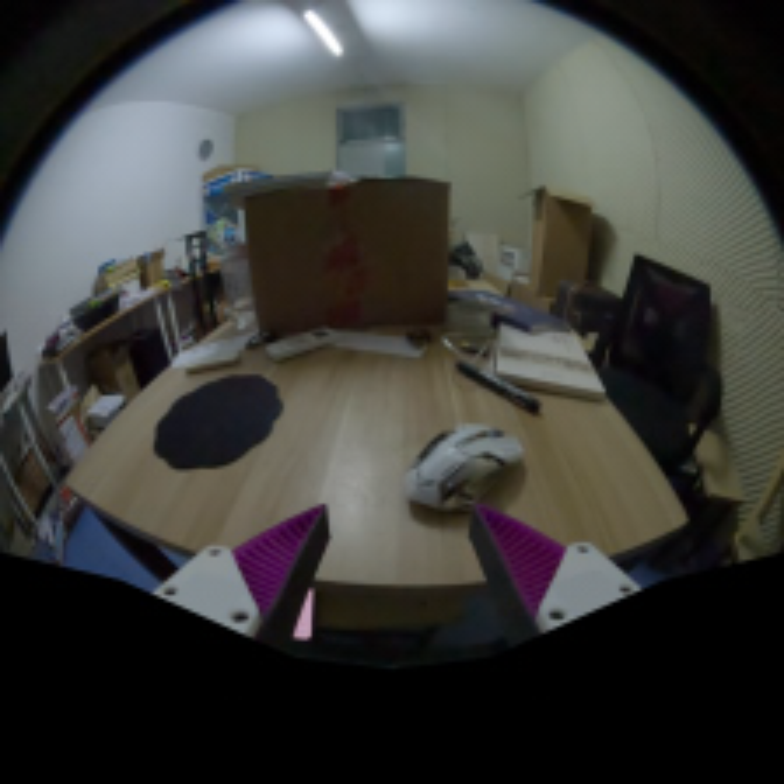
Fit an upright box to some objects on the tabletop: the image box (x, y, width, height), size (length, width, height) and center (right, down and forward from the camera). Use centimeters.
white computer mouse: [402, 424, 120, 87], [10.3, 5.4, 4.5], [6.4, 6.7, 25.4] cm

